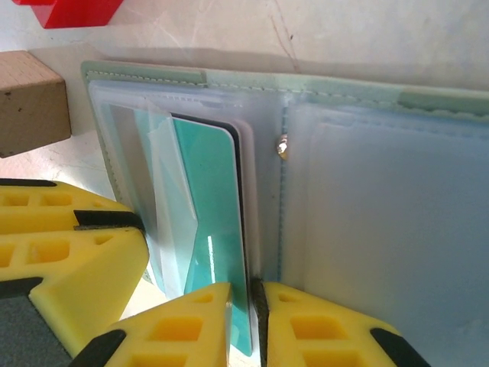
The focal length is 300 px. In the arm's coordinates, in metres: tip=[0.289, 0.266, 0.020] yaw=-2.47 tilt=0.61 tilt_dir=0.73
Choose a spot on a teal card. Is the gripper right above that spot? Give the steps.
Teal card: at (207, 207)
Spot straight below the gripper: (247, 296)
Offset right in the image ≈ -0.013 m
Offset up in the image ≈ 0.028 m
Image right, in the arm's axes = (cos(yaw), sin(yaw)) = (cos(-2.47), sin(-2.47)) = (-0.783, -0.622)
Image up, in the arm's axes = (-sin(yaw), cos(yaw)) = (0.622, -0.783)
Move = offset right × image right + offset up × image up = -0.013 × (-0.783, -0.622) + 0.028 × (0.622, -0.783) = (0.028, -0.014) m
New position = tip + move = (0.289, 0.266) + (0.028, -0.014) = (0.317, 0.252) m
Length of the move = √(0.028² + (-0.014)²) = 0.031 m
Lined up (within 0.02 m)? 0.031 ≥ 0.02, so no
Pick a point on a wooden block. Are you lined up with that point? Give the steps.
Wooden block: at (27, 111)
Spot straight below the gripper: (247, 296)
Offset right in the image ≈ -0.101 m
Offset up in the image ≈ 0.045 m
Image right, in the arm's axes = (cos(yaw), sin(yaw)) = (cos(-2.47), sin(-2.47)) = (-0.783, -0.622)
Image up, in the arm's axes = (-sin(yaw), cos(yaw)) = (0.622, -0.783)
Move = offset right × image right + offset up × image up = -0.101 × (-0.783, -0.622) + 0.045 × (0.622, -0.783) = (0.107, 0.028) m
New position = tip + move = (0.289, 0.266) + (0.107, 0.028) = (0.396, 0.294) m
Length of the move = √(0.107² + 0.028²) = 0.111 m
Lined up (within 0.02 m)? 0.111 ≥ 0.02, so no
